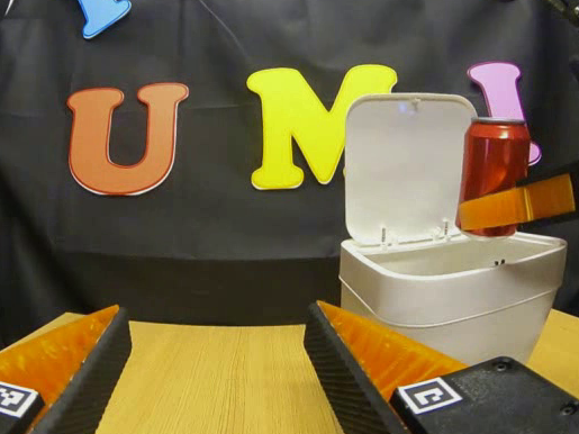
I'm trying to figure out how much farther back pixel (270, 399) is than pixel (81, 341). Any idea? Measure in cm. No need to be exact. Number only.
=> 33
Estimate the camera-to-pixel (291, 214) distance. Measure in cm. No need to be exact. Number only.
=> 75
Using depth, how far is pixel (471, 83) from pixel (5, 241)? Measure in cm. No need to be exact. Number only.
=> 119
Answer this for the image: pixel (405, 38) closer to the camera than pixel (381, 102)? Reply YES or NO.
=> NO
